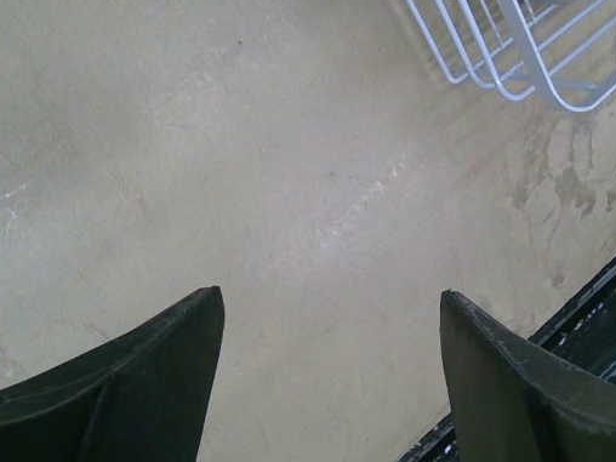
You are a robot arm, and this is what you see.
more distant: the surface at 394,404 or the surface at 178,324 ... The surface at 394,404
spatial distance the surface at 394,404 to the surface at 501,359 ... 30 centimetres
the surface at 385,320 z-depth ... 35 centimetres
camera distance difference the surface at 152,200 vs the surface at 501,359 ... 20 centimetres
